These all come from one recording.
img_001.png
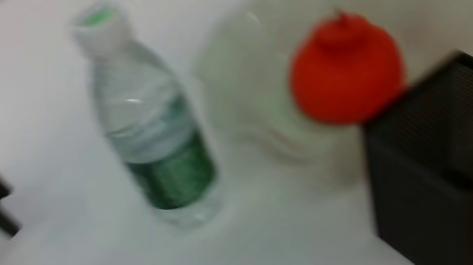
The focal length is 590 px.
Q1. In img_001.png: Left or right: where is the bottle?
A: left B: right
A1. A: left

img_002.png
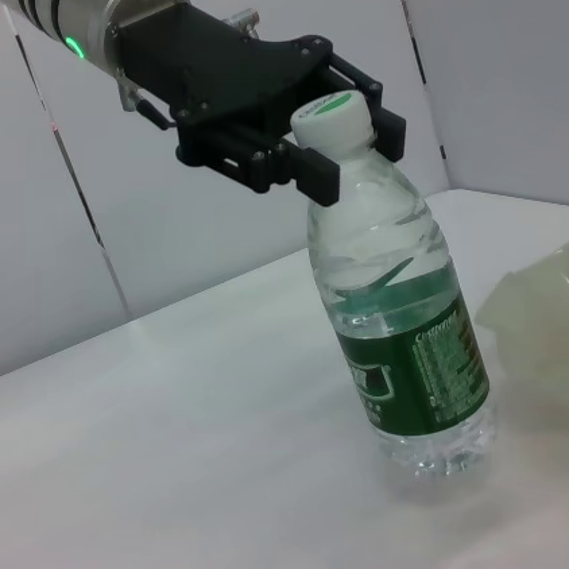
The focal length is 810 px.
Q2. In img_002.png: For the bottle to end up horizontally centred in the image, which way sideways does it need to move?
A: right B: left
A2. B: left

